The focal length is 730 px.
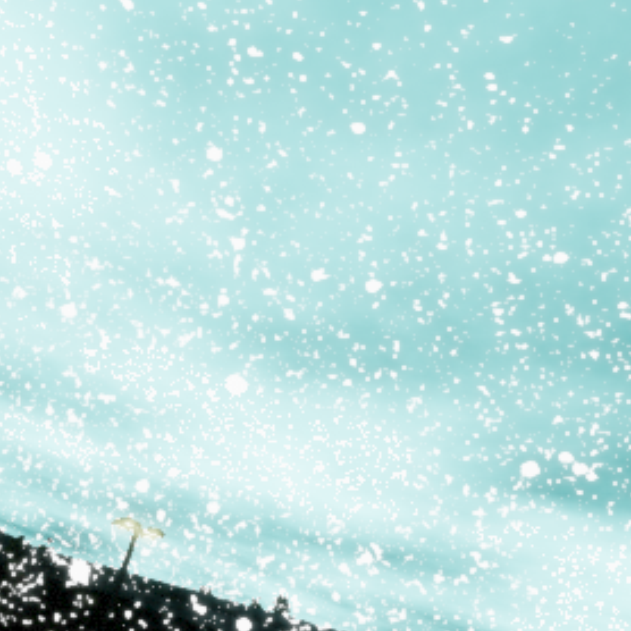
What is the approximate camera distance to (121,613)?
4194 centimetres

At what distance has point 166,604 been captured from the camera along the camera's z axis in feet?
173

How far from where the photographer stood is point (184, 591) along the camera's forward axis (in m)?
52.9

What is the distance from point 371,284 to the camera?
7.94 metres

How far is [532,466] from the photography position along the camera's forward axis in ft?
24.3
